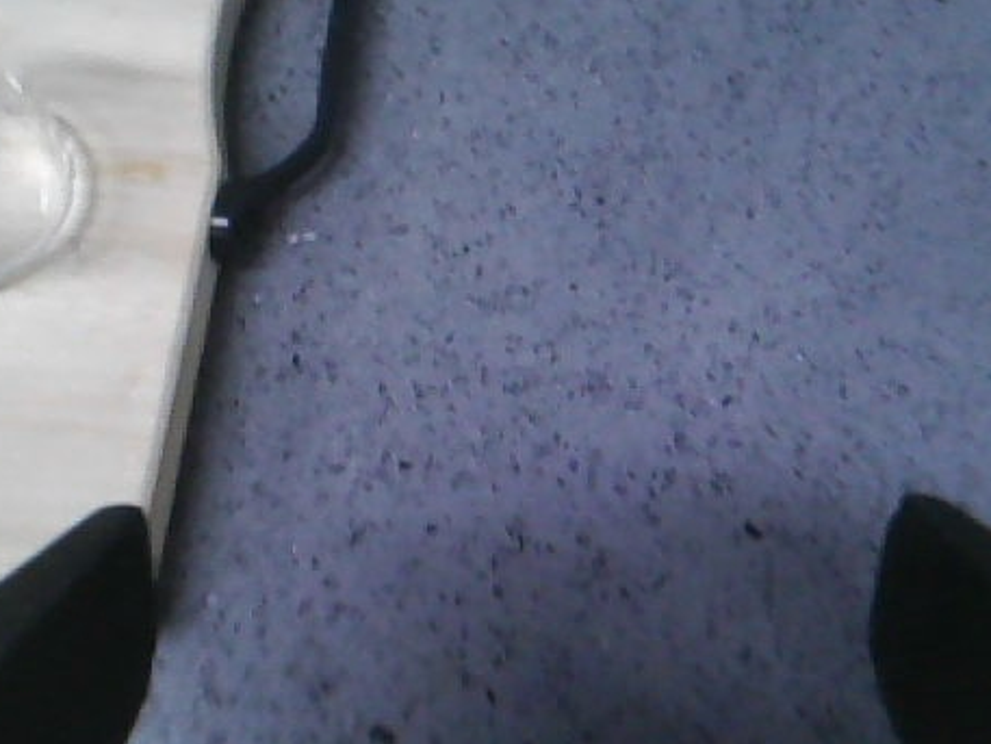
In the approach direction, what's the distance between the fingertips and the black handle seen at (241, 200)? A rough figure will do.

About 4 inches along the axis.

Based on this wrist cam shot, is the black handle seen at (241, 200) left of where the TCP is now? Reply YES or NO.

YES

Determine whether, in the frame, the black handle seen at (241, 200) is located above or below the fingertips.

The black handle seen at (241, 200) appears above the fingertips in the frame.

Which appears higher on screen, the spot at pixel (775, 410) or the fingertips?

The spot at pixel (775, 410) is higher in the photo.

